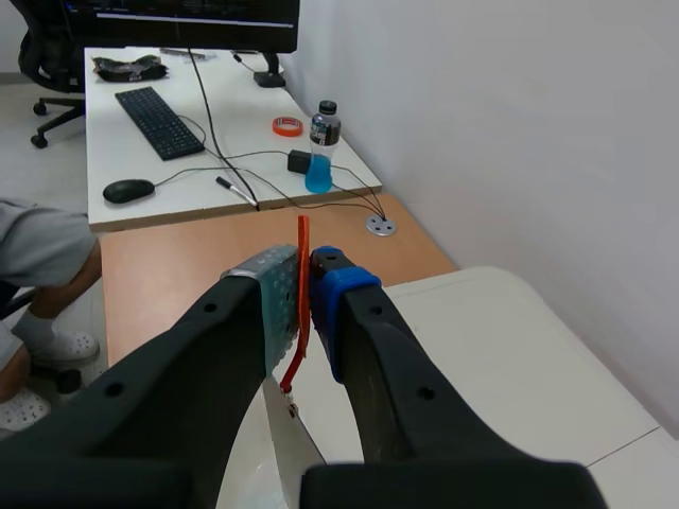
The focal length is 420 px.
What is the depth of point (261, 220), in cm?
95.4
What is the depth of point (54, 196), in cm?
200.7
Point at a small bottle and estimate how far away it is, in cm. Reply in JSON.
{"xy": [326, 126], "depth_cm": 93.3}
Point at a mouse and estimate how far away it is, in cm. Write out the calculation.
Location: (121, 191)
Edge pixels: (104, 198), (150, 182)
Span in pixels = √((150 − 104)² + (198 − 182)²) = 49 px
True span ≈ 10.3 cm
Distance = focal length × true span / span in pixels = 420 × 10.3 / 49 = 88.3 cm
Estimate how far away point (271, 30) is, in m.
1.23
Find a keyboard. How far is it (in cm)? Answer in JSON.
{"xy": [171, 138], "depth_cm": 111.5}
